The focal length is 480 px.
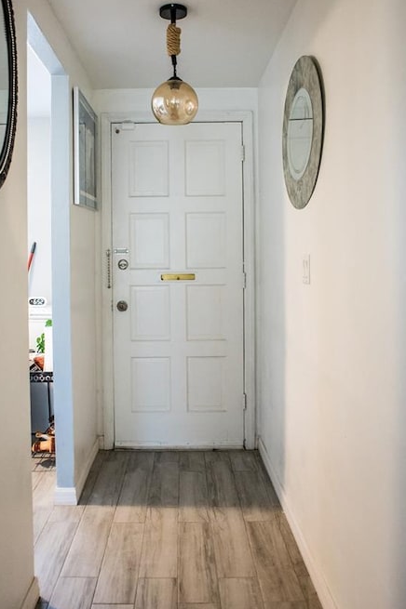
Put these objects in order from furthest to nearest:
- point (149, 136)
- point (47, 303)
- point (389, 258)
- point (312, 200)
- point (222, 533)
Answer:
point (47, 303) > point (149, 136) > point (222, 533) > point (312, 200) > point (389, 258)

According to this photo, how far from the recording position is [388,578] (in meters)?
1.17

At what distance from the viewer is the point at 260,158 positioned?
9.45 ft

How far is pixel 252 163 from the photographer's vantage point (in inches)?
117

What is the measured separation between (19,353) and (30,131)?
8.37ft

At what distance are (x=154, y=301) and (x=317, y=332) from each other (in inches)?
58.4

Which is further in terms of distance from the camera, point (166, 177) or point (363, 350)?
point (166, 177)

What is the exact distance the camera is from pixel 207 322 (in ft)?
10.0

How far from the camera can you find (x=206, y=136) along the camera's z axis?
9.69 ft

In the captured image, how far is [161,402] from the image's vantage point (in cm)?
308

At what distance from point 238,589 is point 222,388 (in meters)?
1.40

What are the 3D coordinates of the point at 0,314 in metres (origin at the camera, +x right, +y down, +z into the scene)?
(-0.58, 0.03, 1.38)

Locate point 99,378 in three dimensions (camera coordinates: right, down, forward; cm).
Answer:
(-65, 46, 305)

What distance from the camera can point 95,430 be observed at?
2980 mm

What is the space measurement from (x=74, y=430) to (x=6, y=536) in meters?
0.96

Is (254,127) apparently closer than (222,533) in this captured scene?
No

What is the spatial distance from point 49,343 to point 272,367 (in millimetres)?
1397

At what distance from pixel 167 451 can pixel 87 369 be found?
761 millimetres

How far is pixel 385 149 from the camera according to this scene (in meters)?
1.12

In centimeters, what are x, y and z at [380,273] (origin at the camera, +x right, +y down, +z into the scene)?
(43, -8, 117)

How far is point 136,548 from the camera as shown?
2.02 metres

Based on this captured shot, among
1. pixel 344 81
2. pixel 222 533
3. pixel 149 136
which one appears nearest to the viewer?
pixel 344 81
